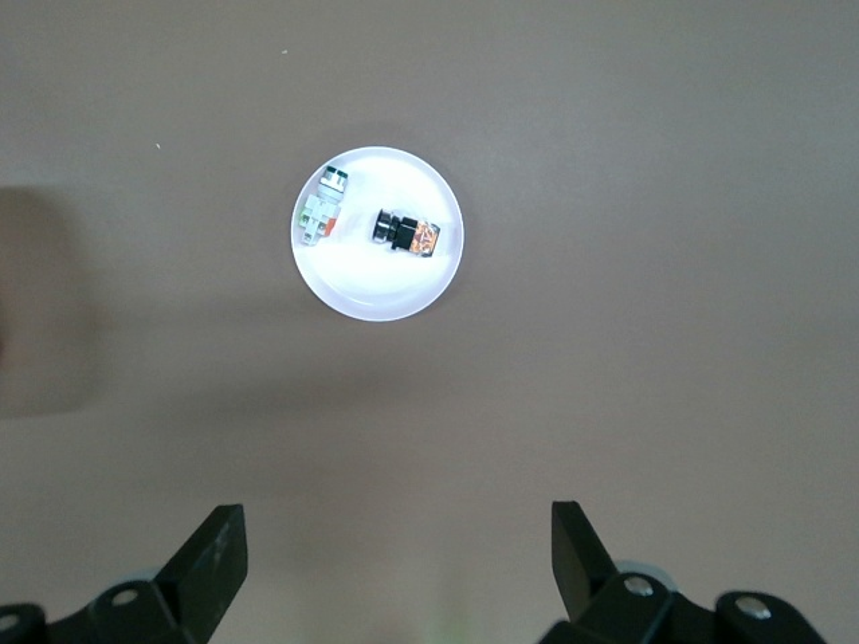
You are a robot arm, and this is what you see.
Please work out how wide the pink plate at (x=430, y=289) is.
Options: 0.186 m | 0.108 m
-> 0.186 m
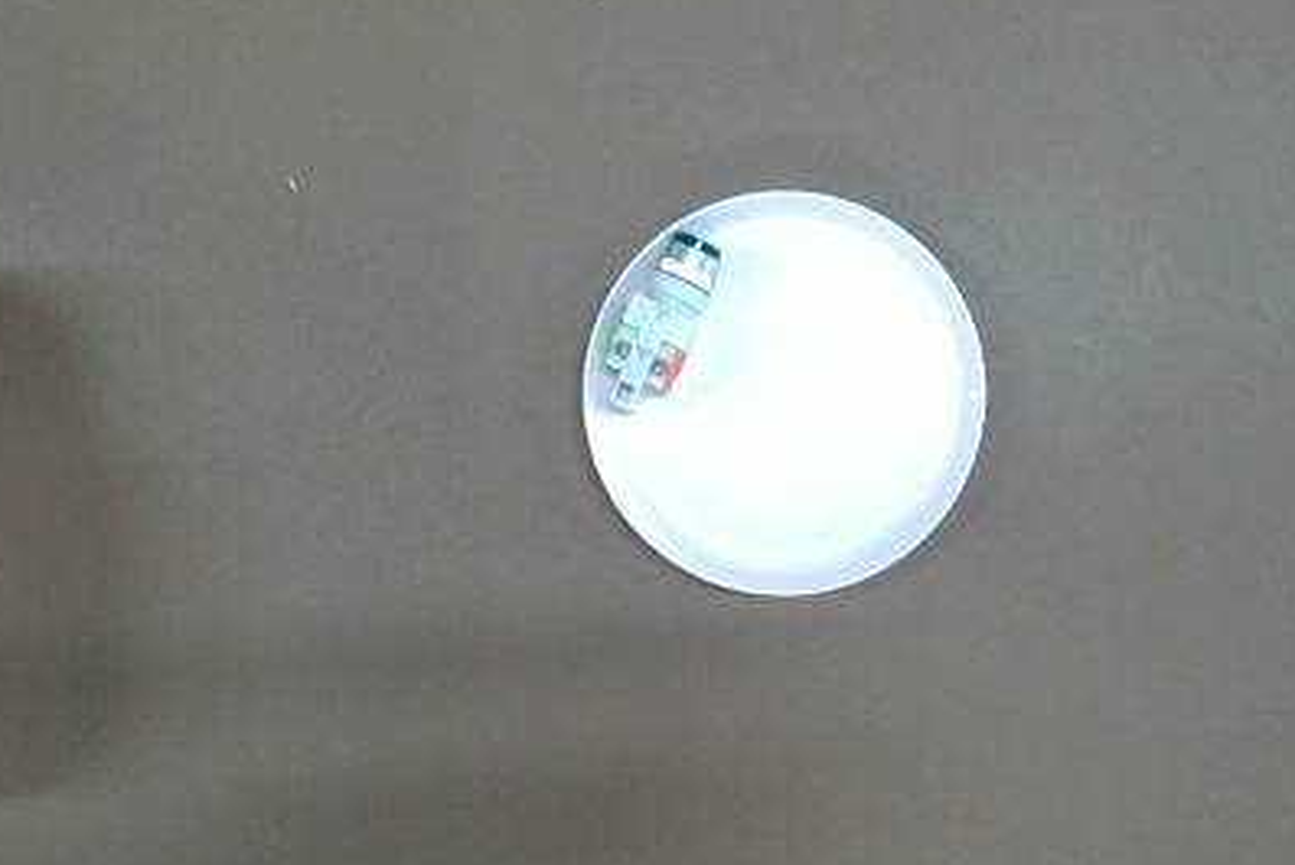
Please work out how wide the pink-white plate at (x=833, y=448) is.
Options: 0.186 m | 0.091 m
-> 0.186 m
